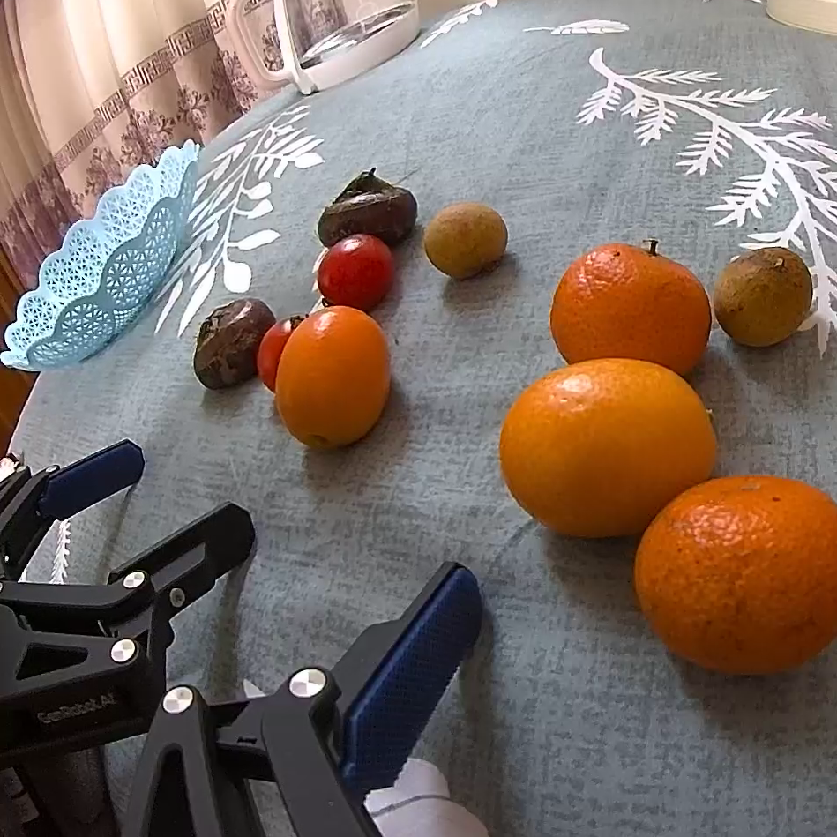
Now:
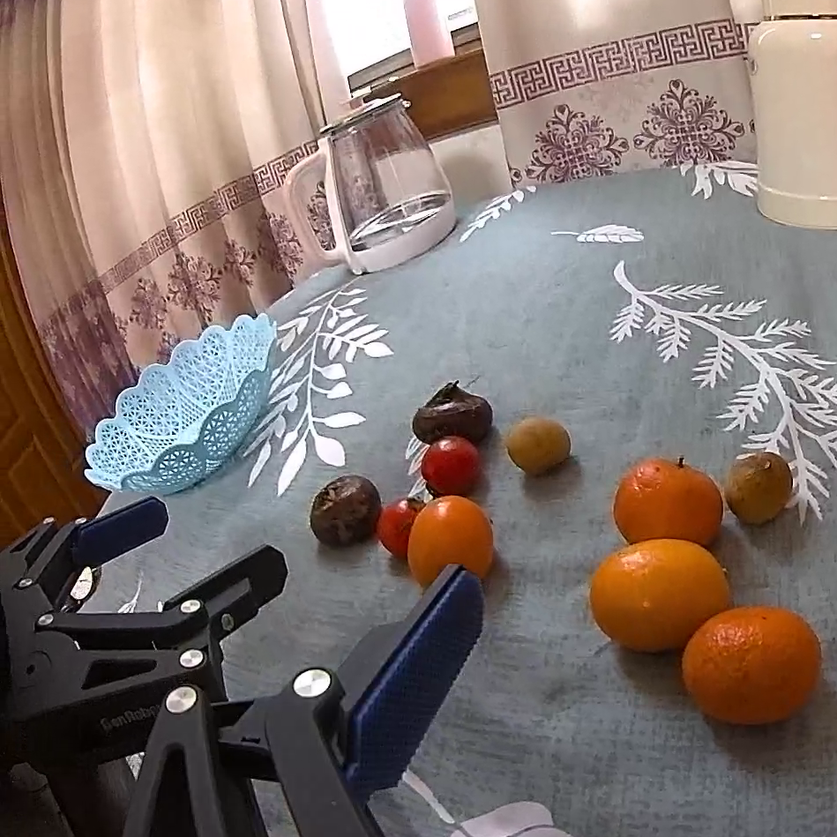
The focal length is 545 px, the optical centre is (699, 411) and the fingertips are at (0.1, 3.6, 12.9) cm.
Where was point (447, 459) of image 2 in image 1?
[347, 263]
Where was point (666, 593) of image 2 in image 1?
[616, 445]
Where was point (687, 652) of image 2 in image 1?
[645, 546]
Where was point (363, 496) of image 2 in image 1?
[251, 323]
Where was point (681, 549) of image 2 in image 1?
[643, 377]
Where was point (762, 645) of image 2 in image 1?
[772, 550]
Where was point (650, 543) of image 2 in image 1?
[595, 364]
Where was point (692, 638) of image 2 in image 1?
[655, 522]
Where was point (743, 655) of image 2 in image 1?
[738, 568]
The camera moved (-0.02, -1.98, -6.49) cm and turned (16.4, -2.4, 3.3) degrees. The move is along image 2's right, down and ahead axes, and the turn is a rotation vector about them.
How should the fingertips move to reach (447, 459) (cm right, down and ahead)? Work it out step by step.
In image 1: (347, 263)
Lens distortion: too large to triangulate
Estimated depth ~ 23.3 cm
Right of the camera ~ -11.7 cm
Down from the camera ~ 2.2 cm
Offset = (right, down, depth) - fingertips = (-11.7, 2.2, 23.3) - (0.1, 3.6, 12.9) = (-11.8, -1.4, 10.4) cm
Would closing now pinch that exact spot? no
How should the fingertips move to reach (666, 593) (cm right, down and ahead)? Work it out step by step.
In image 1: (616, 445)
Lens distortion: small
With the camera's turn undone = (616, 445) rotated by (-16.4, 2.4, -3.3) degrees = (642, 613)
Shift in x = 642 - 666 = -24 px
Pixels from centre = 642 - 699 = -57 px
Depth = (focal length * move right - pixels from centre * move ahead) / shift = (545 * (-0.02) - (-57) * (-6.49)) / (-24) = (-10.9 - 369.93) / (-24) = -380.83 / (-24) = 15.9 cm
Right of the camera ~ -1.0 cm
Down from the camera ~ 5.5 cm
Offset = (right, down, depth) - fingertips = (-1.0, 5.5, 15.9) - (0.1, 3.6, 12.9) = (-1.1, 1.9, 3.0) cm
Would closing now pinch that exact spot? no
